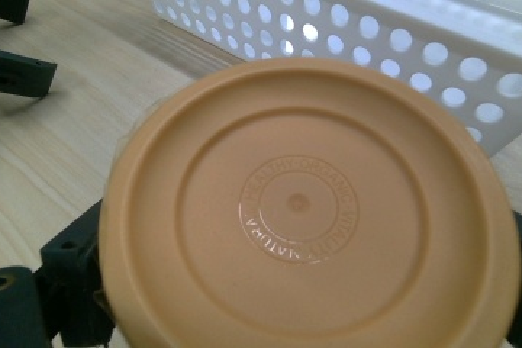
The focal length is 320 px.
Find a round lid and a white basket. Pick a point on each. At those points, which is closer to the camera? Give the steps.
Round lid: pixel (308, 228), depth ≈ 6.9 cm
White basket: pixel (476, 51), depth ≈ 10.8 cm
Compare the depths: 6.9 < 10.8
Closer to the camera: round lid
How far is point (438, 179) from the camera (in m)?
0.071
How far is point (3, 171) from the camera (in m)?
0.175
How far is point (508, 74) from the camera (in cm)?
10.7
